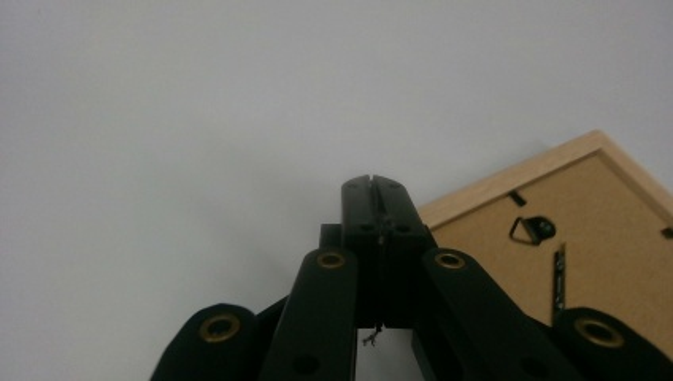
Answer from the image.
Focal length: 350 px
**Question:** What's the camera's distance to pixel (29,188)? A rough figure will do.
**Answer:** 15 centimetres

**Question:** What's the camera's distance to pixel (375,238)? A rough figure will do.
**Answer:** 8 centimetres

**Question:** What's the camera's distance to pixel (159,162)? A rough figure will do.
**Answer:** 16 centimetres

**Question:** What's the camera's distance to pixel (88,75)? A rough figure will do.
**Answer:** 18 centimetres

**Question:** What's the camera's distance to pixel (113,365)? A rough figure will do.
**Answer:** 12 centimetres

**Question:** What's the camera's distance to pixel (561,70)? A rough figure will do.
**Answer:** 23 centimetres

